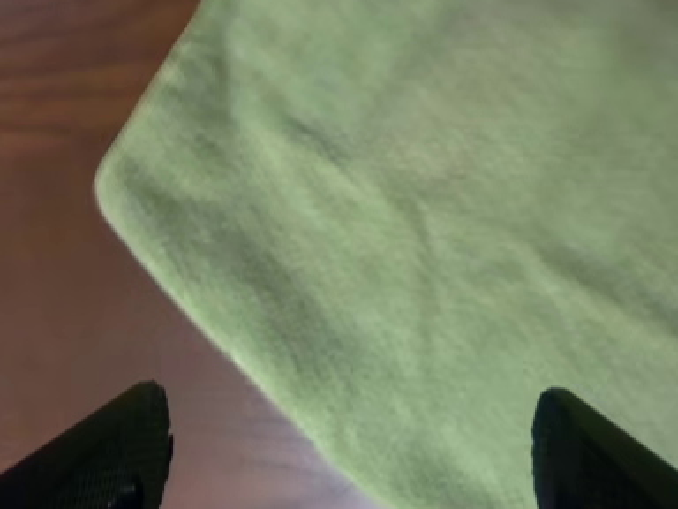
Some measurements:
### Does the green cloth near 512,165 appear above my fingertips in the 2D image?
Yes.

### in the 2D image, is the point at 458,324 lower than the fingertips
No.

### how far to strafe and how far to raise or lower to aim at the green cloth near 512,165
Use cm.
Right by 6.0 centimetres, then up by 0.1 centimetres.

